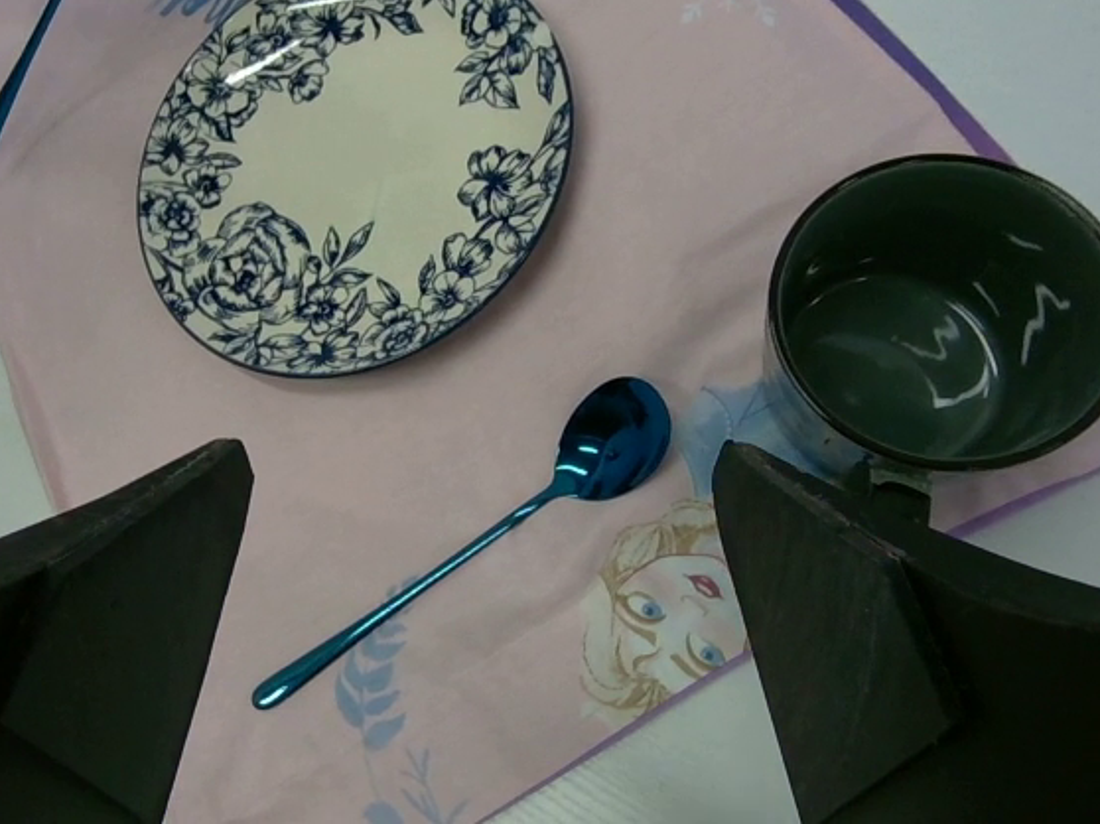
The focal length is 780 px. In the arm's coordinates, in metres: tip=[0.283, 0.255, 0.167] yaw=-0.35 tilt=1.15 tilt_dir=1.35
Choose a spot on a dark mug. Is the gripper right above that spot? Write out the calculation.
Dark mug: at (941, 312)
Spot straight below the gripper: (599, 514)
Error right in the picture ≈ 0.127 m
Error up in the picture ≈ 0.069 m
Picture right, in the arm's axes = (cos(yaw), sin(yaw)) = (cos(-0.35), sin(-0.35)) = (0.939, -0.343)
Picture up, in the arm's axes = (-sin(yaw), cos(yaw)) = (0.343, 0.939)
Move = error right · picture right + error up · picture up = 0.127 · (0.939, -0.343) + 0.069 · (0.343, 0.939) = (0.143, 0.021) m
Goal = tip + move = (0.283, 0.255) + (0.143, 0.021) = (0.426, 0.276) m
Distance to move = √(0.143² + 0.021²) = 0.145 m
Lined up (within 0.02 m)? 0.145 ≥ 0.02, so no
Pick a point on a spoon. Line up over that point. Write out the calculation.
Spoon: at (614, 440)
Spot straight below the gripper: (599, 514)
Error right in the picture ≈ 0.009 m
Error up in the picture ≈ 0.025 m
Picture right, in the arm's axes = (cos(yaw), sin(yaw)) = (cos(-0.35), sin(-0.35)) = (0.939, -0.343)
Picture up, in the arm's axes = (-sin(yaw), cos(yaw)) = (0.343, 0.939)
Move = error right · picture right + error up · picture up = 0.009 · (0.939, -0.343) + 0.025 · (0.343, 0.939) = (0.017, 0.020) m
Goal = tip + move = (0.283, 0.255) + (0.017, 0.020) = (0.300, 0.275) m
Distance to move = √(0.017² + 0.020²) = 0.026 m
Lined up before moving (within 0.02 m)? 0.026 ≥ 0.02, so no
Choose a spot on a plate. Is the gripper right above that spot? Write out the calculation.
Plate: at (355, 154)
Spot straight below the gripper: (599, 514)
Error right in the picture ≈ -0.108 m
Error up in the picture ≈ 0.169 m
Picture right, in the arm's axes = (cos(yaw), sin(yaw)) = (cos(-0.35), sin(-0.35)) = (0.939, -0.343)
Picture up, in the arm's axes = (-sin(yaw), cos(yaw)) = (0.343, 0.939)
Move = error right · picture right + error up · picture up = -0.108 · (0.939, -0.343) + 0.169 · (0.343, 0.939) = (-0.043, 0.196) m
Goal = tip + move = (0.283, 0.255) + (-0.043, 0.196) = (0.240, 0.451) m
Distance to move = √((-0.043)² + 0.196²) = 0.201 m
Lined up (within 0.02 m)? 0.201 ≥ 0.02, so no
